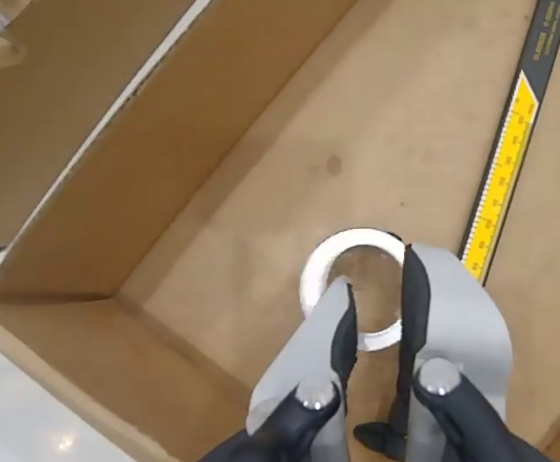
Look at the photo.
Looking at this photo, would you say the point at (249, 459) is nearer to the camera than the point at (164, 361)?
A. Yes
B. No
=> A
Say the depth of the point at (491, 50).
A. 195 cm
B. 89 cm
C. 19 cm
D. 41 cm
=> C
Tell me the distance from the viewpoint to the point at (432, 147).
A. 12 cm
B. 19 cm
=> B
